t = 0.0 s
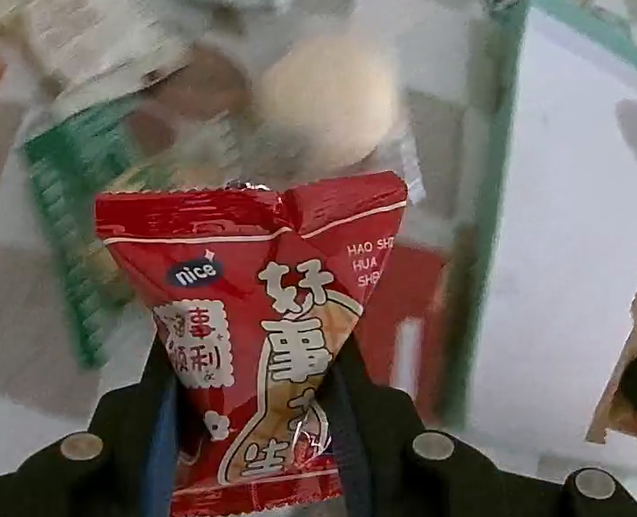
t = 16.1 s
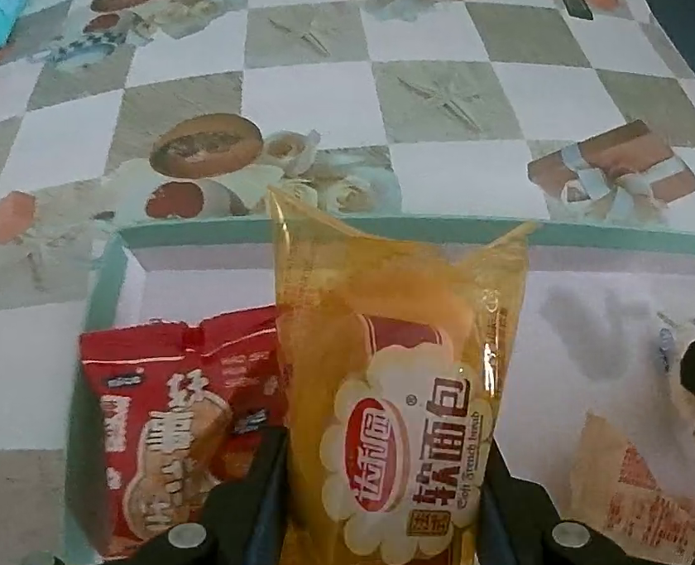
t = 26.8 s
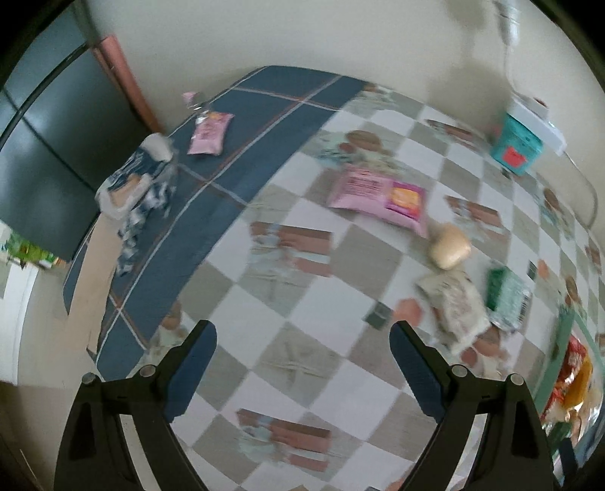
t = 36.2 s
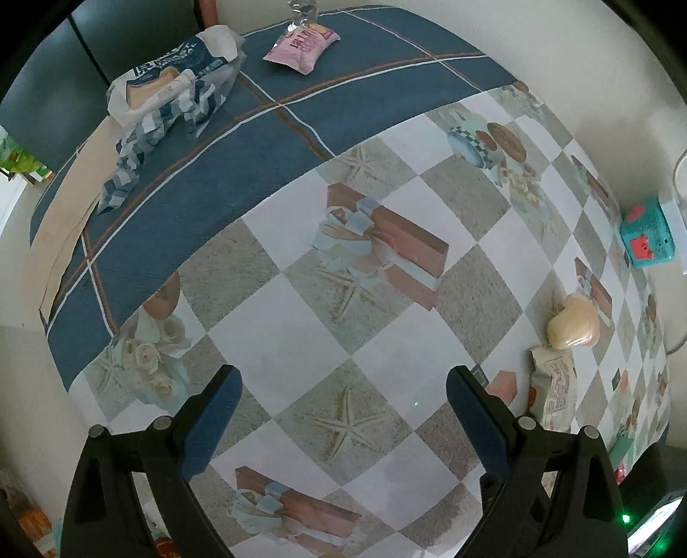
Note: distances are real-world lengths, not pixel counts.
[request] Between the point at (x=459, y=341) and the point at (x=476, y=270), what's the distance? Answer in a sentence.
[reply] The point at (x=459, y=341) and the point at (x=476, y=270) are 5.2cm apart.
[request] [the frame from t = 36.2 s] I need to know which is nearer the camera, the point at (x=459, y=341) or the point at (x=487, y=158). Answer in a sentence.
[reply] Of the point at (x=487, y=158) and the point at (x=459, y=341), the one nearer the lens is the point at (x=459, y=341).
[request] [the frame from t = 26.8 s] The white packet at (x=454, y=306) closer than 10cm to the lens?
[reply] no
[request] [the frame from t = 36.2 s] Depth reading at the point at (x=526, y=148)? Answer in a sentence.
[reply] The point at (x=526, y=148) sits 19.8cm from the camera.
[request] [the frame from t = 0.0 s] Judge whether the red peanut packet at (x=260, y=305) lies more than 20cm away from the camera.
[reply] no
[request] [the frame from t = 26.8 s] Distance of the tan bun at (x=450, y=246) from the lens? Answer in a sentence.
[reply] From the lens, the tan bun at (x=450, y=246) is about 19.3cm away.
